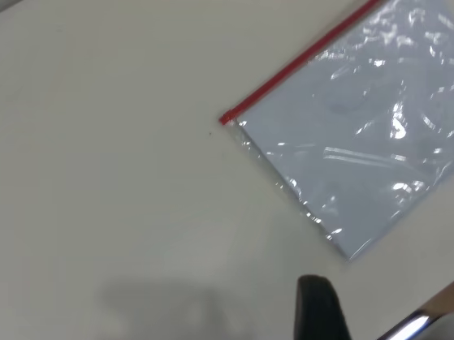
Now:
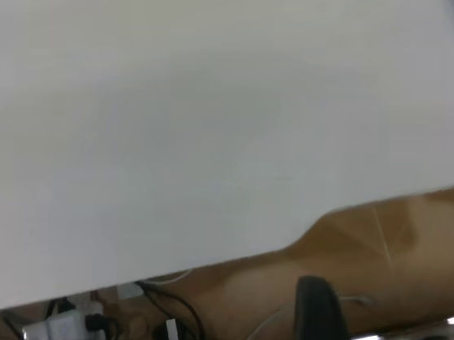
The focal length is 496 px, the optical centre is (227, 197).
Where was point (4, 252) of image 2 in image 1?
out of view
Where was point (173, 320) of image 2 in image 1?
out of view
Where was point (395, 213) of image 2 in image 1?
hidden
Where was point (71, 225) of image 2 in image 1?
out of view
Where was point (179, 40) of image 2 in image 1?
[108, 336]
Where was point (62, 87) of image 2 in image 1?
out of view
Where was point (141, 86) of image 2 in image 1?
out of view
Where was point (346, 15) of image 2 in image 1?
[228, 257]
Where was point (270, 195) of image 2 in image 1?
out of view
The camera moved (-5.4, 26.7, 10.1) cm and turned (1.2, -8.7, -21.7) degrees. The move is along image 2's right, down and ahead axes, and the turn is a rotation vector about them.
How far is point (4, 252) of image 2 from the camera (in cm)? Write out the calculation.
Same point in image 1: out of view, so can't triangulate
Estimated depth ≈ 42.5 cm
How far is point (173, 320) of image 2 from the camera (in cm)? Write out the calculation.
Same point in image 1: out of view, so can't triangulate
Estimated depth ≈ 128.8 cm
